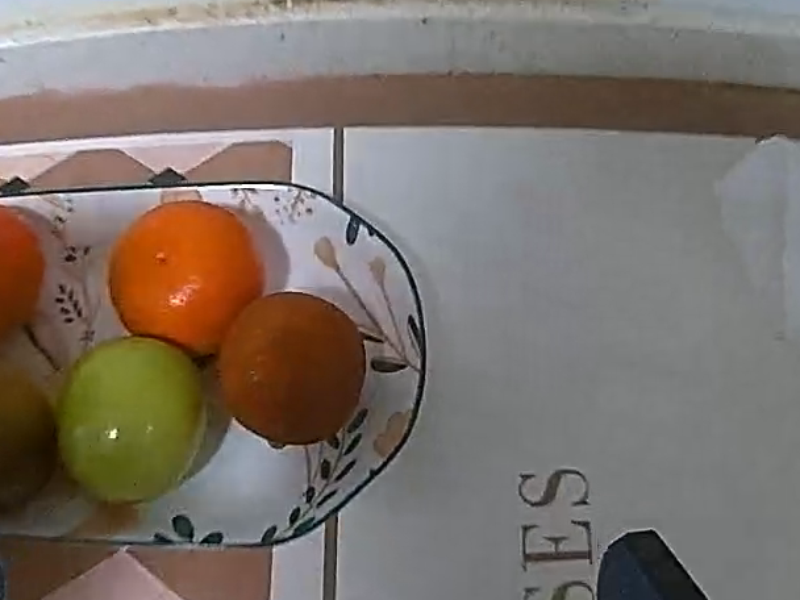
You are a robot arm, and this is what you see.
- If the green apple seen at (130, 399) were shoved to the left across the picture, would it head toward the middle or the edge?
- The edge
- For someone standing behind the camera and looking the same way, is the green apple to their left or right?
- Left
